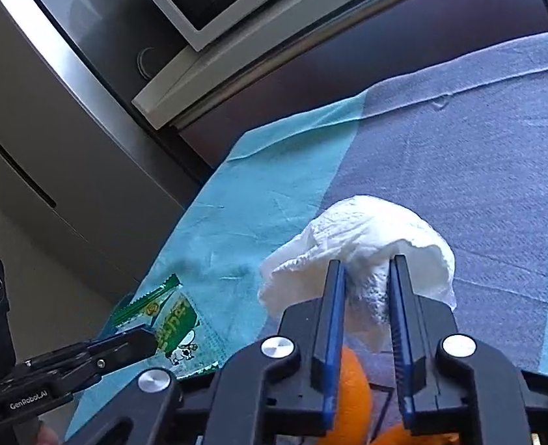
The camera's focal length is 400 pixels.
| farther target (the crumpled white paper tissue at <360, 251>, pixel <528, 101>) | pixel <528, 101> |
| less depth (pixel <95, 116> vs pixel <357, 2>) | pixel <357, 2> |
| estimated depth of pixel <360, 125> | 13 in |
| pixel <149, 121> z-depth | 32 in |
